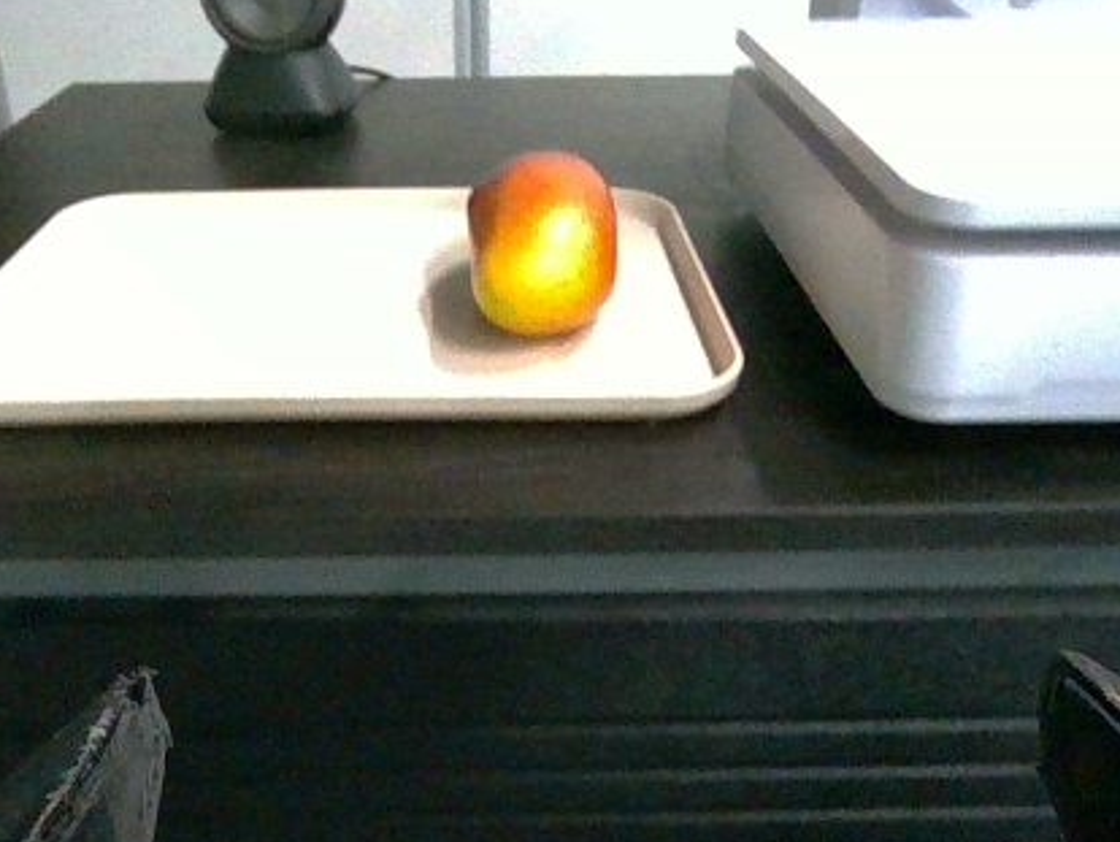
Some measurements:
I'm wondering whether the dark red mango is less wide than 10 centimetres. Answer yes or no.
yes

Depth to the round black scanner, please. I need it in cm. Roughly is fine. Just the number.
68

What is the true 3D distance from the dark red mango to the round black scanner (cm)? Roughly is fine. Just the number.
37

